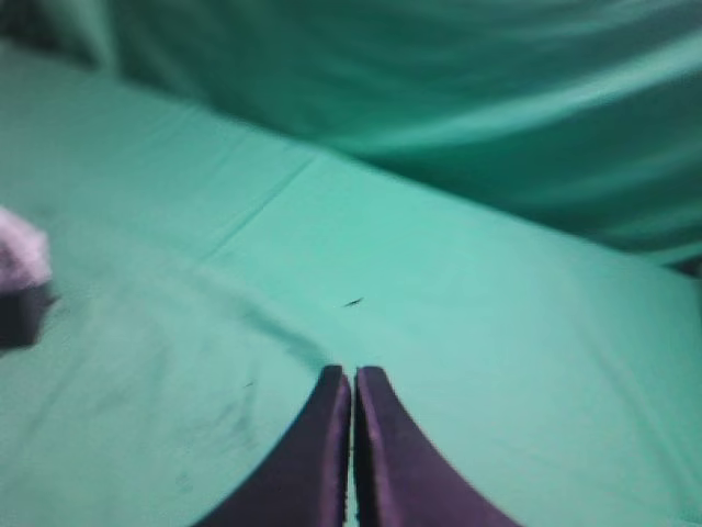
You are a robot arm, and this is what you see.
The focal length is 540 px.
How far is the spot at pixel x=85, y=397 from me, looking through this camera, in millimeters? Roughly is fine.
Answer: 412 mm
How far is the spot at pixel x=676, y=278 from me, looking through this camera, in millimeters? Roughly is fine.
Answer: 655 mm
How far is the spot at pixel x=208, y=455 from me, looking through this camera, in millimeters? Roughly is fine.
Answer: 390 mm
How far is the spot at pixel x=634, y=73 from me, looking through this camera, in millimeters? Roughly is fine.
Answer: 590 mm
